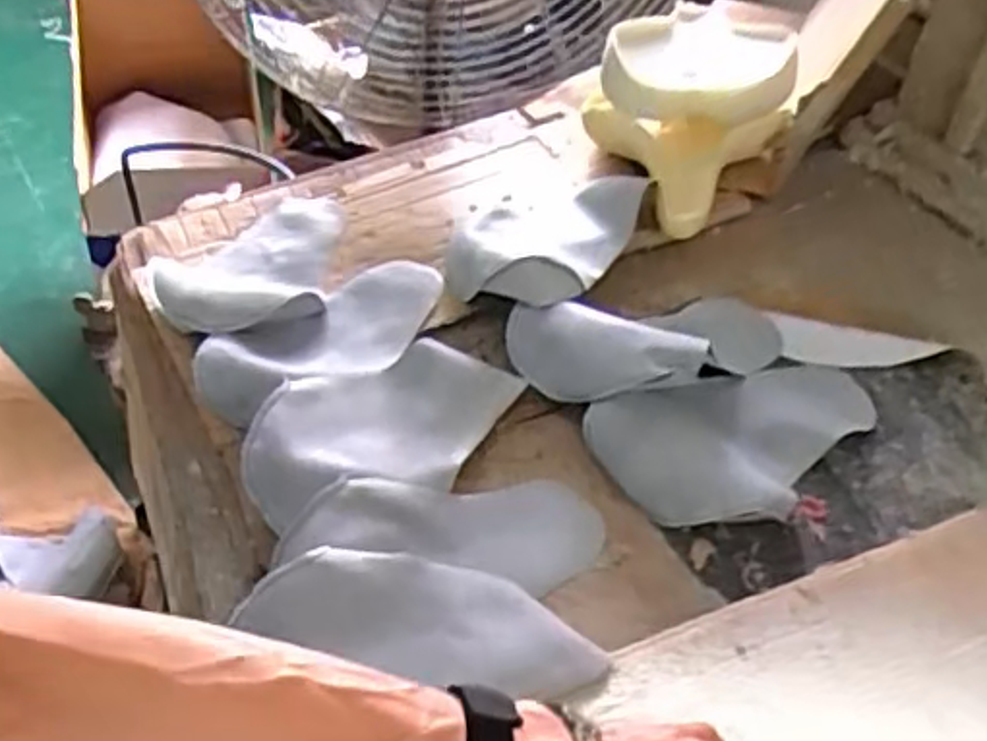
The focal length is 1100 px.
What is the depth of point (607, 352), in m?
0.921
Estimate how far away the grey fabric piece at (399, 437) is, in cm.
92.8
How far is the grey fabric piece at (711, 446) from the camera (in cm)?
90.9
